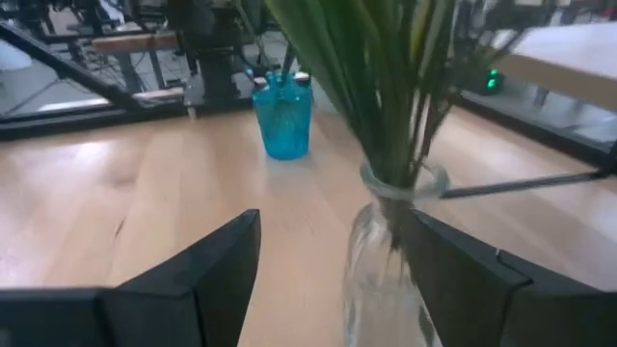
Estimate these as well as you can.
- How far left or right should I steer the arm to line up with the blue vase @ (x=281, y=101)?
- left 3.9 cm
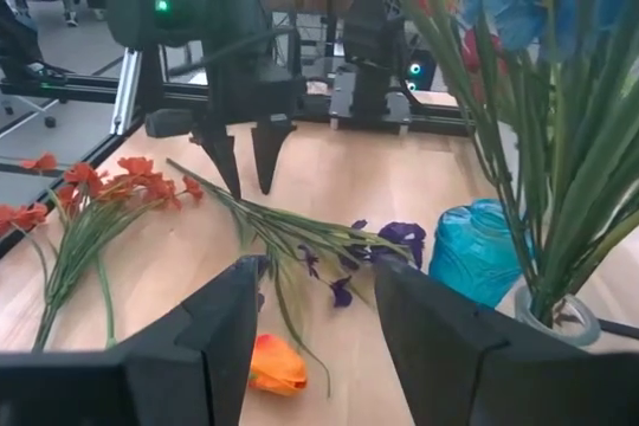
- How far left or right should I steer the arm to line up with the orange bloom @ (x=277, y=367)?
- left 1.6 cm
